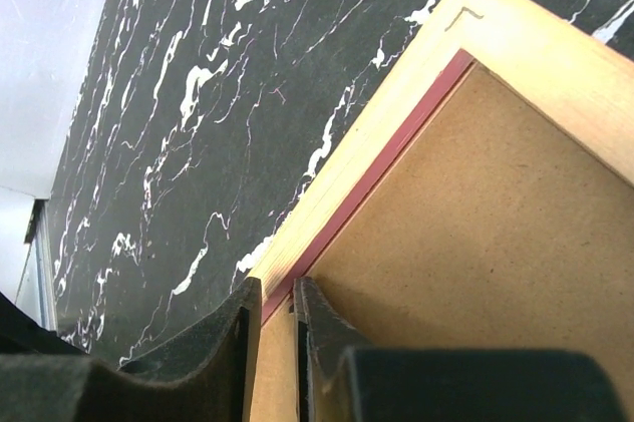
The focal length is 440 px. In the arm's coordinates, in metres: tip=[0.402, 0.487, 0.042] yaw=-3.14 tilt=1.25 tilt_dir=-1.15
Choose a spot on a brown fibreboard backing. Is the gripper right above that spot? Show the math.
Brown fibreboard backing: pixel (505, 249)
Going straight down, the gripper lands at: (310, 286)
Offset right in the picture ≈ 0.073 m
Offset up in the picture ≈ 0.005 m
Picture right, in the arm's axes = (cos(yaw), sin(yaw)) = (cos(-3.14), sin(-3.14)) = (-1.000, -0.002)
Picture up, in the arm's axes = (-sin(yaw), cos(yaw)) = (0.002, -1.000)
Move = offset right × picture right + offset up × picture up = 0.073 × (-1.000, -0.002) + 0.005 × (0.002, -1.000) = (-0.073, -0.005) m
Target = tip + move = (0.402, 0.487) + (-0.073, -0.005) = (0.329, 0.482) m
Distance to move = √((-0.073)² + (-0.005)²) = 0.073 m
Lined up (within 0.02 m)? 0.073 ≥ 0.02, so no
